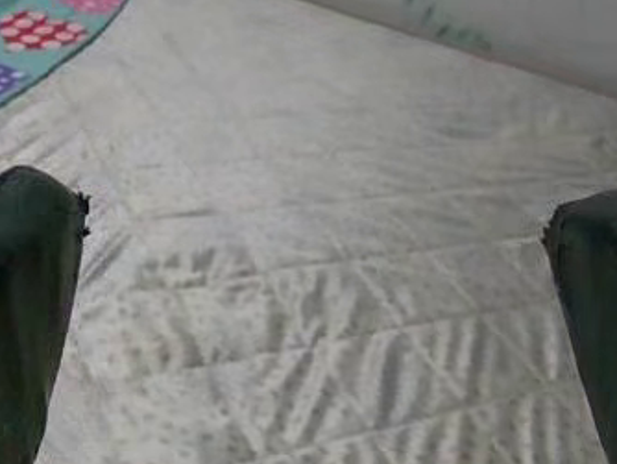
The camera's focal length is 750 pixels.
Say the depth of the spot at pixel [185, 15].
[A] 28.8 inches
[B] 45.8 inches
[B] 45.8 inches
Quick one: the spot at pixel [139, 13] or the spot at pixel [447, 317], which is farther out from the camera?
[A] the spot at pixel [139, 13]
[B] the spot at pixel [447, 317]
[A] the spot at pixel [139, 13]
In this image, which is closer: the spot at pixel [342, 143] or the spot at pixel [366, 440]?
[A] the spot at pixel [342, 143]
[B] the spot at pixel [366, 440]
[B] the spot at pixel [366, 440]
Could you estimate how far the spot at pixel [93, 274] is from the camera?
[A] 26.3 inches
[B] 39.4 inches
[A] 26.3 inches
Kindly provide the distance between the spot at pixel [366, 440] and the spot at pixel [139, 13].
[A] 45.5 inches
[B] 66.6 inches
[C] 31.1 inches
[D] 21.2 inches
[C] 31.1 inches
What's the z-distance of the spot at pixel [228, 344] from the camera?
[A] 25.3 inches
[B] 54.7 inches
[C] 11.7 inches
[A] 25.3 inches
